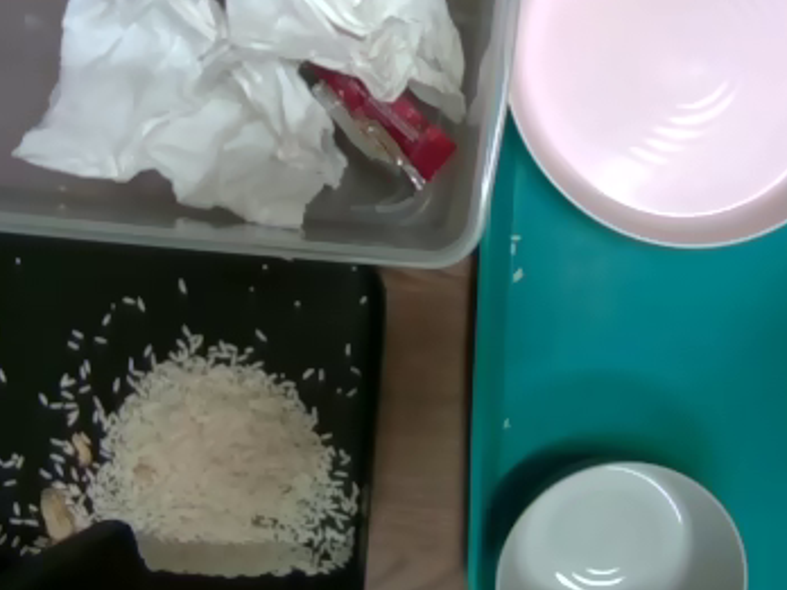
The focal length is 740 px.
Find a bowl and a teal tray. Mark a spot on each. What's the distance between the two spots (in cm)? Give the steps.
Bowl: at (623, 557), depth ≈ 39.3 cm
Teal tray: at (684, 358), depth ≈ 38.5 cm
Difference across the image ≈ 11.2 cm
Depth difference = 39.3 - 38.5 = 0.8 cm
Distance = sqrt(difference across the image^2 + depth difference^2) = sqrt(11.2^2 + 0.8^2) = 11.2 cm
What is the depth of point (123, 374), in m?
0.36
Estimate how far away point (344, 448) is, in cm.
37.5
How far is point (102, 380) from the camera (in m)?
0.36
